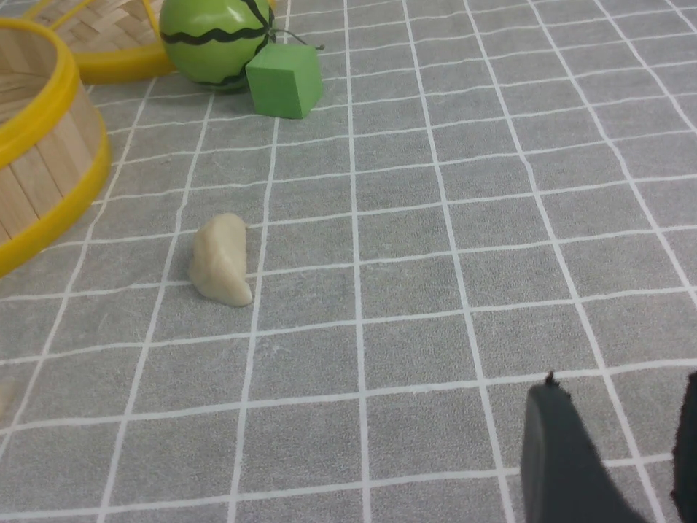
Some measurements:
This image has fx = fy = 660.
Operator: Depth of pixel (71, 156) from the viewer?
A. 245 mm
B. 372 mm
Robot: B
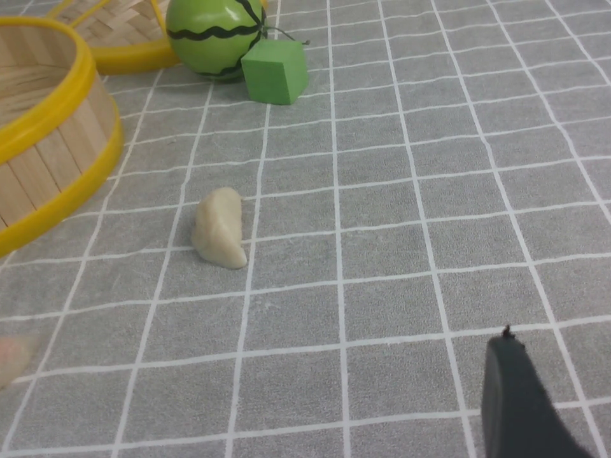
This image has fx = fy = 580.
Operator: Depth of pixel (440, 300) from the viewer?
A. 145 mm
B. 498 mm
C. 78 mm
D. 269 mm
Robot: D
